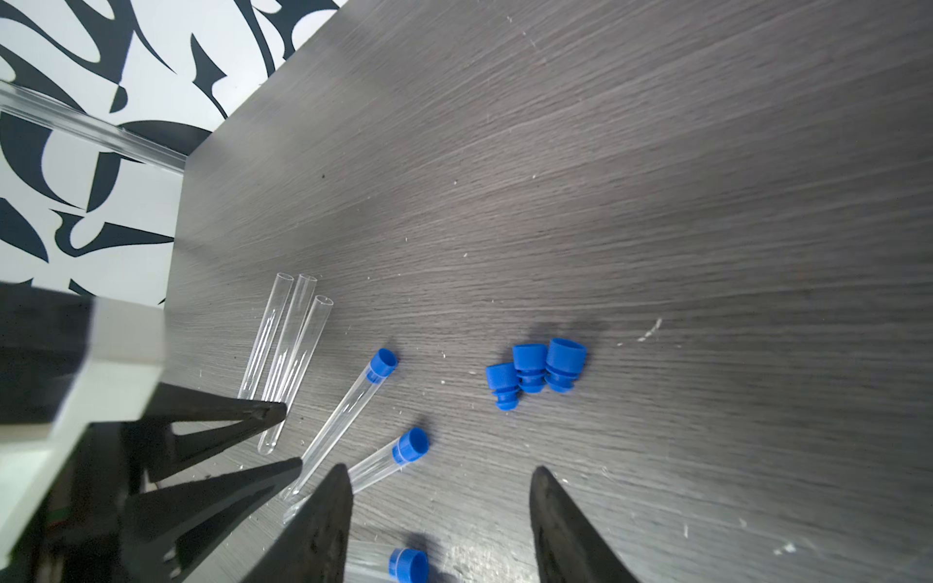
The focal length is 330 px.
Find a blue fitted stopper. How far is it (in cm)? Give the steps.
Pixel: (384, 363)
Endpoints: (369, 379), (392, 353)
Span in pixels = √((392 − 369)² + (379 − 353)²) = 35 px
Physical span ≈ 2.4 cm
Distance from the camera = focal length × physical span ÷ span in pixels = 330 × 2.4 ÷ 35 = 22.6 cm
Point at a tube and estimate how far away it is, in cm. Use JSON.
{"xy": [283, 282], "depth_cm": 35.0}
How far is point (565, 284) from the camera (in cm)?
16.4
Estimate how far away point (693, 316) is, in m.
0.130
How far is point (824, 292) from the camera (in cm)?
10.9
